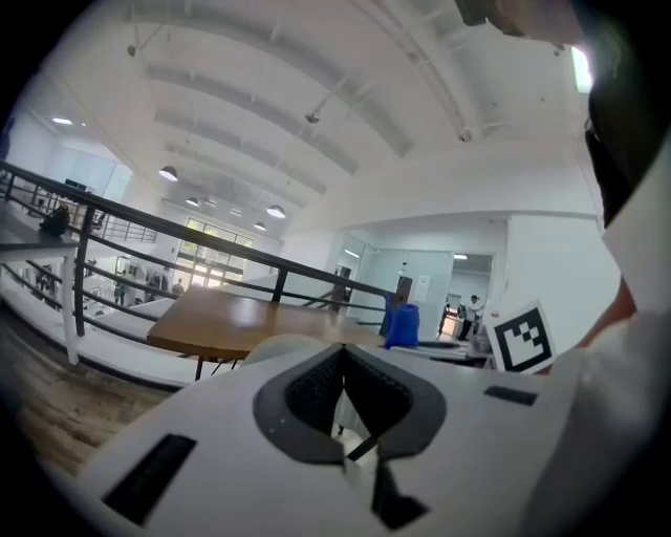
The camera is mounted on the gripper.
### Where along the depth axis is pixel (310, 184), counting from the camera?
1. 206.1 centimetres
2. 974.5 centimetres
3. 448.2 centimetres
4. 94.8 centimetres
3. 448.2 centimetres

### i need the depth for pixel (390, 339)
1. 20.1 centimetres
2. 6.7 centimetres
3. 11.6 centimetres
1. 20.1 centimetres

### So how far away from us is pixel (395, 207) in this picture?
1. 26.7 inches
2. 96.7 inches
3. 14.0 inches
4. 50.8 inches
2. 96.7 inches

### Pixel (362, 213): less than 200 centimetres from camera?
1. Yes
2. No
2. No

